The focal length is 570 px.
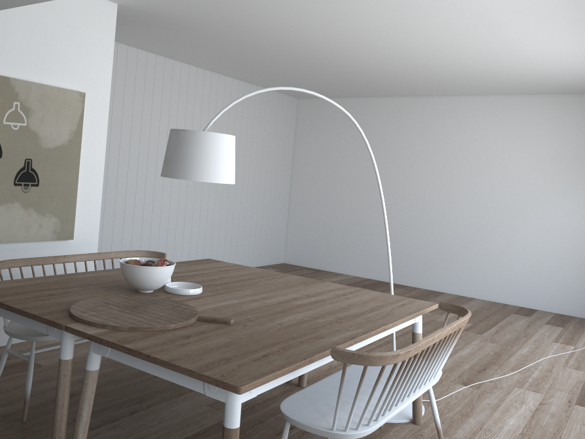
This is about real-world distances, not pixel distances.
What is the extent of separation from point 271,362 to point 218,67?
589 centimetres

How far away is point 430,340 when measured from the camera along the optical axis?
255 centimetres

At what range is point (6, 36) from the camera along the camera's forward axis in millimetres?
3953

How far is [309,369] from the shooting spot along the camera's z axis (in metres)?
2.43

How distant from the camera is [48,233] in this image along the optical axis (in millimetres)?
4406

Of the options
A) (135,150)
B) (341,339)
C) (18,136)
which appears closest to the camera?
(341,339)

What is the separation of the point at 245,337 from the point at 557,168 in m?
6.42

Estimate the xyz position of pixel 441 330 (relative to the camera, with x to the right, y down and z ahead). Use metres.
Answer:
(0.68, 0.50, 2.70)

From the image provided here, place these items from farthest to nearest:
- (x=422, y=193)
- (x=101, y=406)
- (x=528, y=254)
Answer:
(x=422, y=193) > (x=528, y=254) > (x=101, y=406)

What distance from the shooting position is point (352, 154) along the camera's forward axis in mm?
9149

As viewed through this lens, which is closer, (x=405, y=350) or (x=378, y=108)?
(x=405, y=350)

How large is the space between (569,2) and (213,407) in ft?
12.0

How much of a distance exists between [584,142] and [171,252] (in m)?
5.49

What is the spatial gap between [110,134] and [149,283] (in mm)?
3783

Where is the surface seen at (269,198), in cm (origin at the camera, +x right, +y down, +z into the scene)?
(-38, -34, 927)

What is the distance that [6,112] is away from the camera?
3.97m

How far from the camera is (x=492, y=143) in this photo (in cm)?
803

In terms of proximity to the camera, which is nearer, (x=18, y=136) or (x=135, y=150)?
(x=18, y=136)

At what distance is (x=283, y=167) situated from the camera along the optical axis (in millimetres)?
9505

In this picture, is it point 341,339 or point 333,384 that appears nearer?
point 341,339

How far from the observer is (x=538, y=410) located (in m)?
4.11

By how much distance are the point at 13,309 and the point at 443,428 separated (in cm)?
259

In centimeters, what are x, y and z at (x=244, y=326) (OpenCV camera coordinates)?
(-22, 49, 265)
